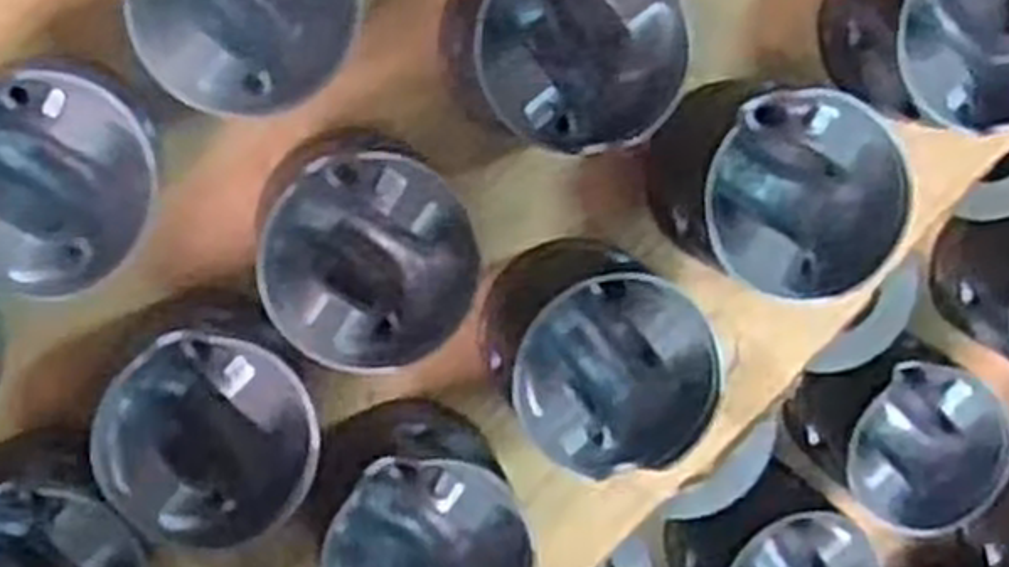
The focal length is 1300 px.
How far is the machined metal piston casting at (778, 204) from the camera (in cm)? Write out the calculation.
Edges: (644, 190), (913, 190)
Real size ≈ 11.8 cm
Size in pixels = 913 − 644 = 269 px
Depth = focal length × real size ÷ size in pixels = 1300 × 11.8 ÷ 269 = 57.0 cm
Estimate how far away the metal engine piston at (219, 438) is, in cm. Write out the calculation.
Edges: (204, 292), (204, 550)
Real size ≈ 11.0 cm
Size in pixels = 550 − 292 = 258 px
Depth = focal length × real size ÷ size in pixels = 1300 × 11.0 ÷ 258 = 55.4 cm
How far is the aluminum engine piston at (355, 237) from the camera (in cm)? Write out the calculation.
Edges: (367, 130), (367, 374)
Real size ≈ 10.4 cm
Size in pixels = 374 − 130 = 244 px
Depth = focal length × real size ÷ size in pixels = 1300 × 10.4 ÷ 244 = 55.4 cm
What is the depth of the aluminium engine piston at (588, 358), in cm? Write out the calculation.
Edges: (594, 239), (594, 479)
Real size ≈ 10.6 cm
Size in pixels = 479 − 239 = 240 px
Depth = focal length × real size ÷ size in pixels = 1300 × 10.6 ÷ 240 = 57.4 cm
